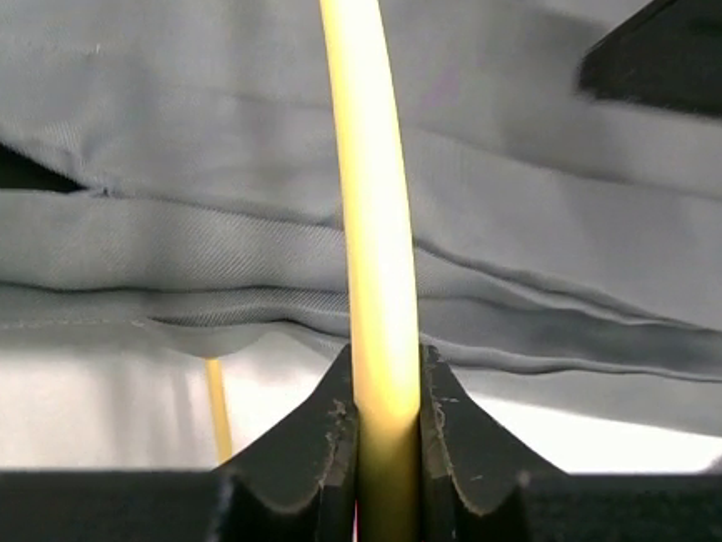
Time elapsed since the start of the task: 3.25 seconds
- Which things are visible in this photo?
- A curved yellow rod, a thin yellow strip, folded grey cloth, black gripper jaws and a dark object in the upper right corner are visible.
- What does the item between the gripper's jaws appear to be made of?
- Smooth, glossy plastic
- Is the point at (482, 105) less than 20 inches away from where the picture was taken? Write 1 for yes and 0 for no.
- 1
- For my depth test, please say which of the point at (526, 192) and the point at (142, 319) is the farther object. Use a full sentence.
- Of the point at (526, 192) and the point at (142, 319), the one sitting further away is the point at (526, 192).
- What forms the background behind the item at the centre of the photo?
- The background is folded grey cloth, with a bright white area beneath it.
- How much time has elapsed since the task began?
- A total of 3.25 seconds has elapsed since the task began.
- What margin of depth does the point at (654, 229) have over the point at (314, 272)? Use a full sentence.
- From the camera, the point at (654, 229) is more distant than the point at (314, 272) by 1.9 inches.
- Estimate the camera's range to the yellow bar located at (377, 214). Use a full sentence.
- Measured from the camera, the yellow bar located at (377, 214) is 3.8 inches away.
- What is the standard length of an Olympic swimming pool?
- 50 metres
